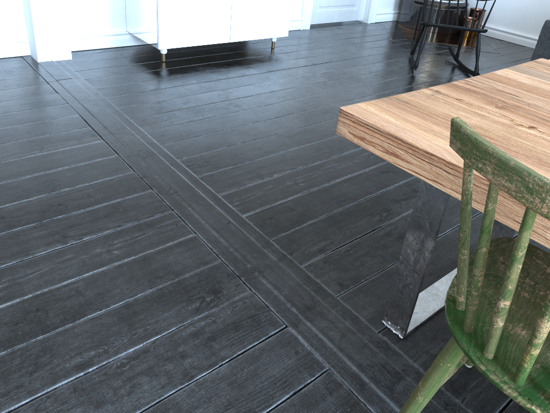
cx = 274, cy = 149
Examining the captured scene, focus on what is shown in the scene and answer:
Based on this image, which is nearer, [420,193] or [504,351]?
[504,351]

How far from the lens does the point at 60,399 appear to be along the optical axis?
3.71ft

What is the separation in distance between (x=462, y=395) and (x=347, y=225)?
2.48ft

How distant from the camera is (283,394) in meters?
1.20

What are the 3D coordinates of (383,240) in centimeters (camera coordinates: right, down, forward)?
(42, 35, 182)

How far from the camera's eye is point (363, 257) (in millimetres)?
1712

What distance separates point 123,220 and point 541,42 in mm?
3784

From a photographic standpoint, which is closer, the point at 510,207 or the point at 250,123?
the point at 510,207

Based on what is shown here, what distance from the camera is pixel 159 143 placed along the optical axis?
7.68 feet

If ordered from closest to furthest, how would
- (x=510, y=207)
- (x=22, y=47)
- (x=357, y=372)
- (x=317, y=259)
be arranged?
(x=510, y=207) → (x=357, y=372) → (x=317, y=259) → (x=22, y=47)

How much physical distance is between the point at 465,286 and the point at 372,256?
861 mm

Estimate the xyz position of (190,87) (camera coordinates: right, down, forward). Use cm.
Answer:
(-55, -40, 306)

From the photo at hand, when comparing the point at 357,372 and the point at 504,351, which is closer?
the point at 504,351

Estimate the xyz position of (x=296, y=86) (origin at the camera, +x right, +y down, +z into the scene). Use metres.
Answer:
(0.15, -0.44, 3.29)

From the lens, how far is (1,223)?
5.50 ft

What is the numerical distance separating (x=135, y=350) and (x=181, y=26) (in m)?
2.55

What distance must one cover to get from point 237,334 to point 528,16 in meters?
5.11

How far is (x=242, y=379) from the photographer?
1.22 m

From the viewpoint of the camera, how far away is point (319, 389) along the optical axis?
4.01 ft

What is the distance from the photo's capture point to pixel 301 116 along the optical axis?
2.81 meters

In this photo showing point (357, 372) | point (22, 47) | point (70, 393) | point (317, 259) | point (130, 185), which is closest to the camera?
point (70, 393)

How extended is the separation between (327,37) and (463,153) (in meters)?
4.08

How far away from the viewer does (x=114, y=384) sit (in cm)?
118
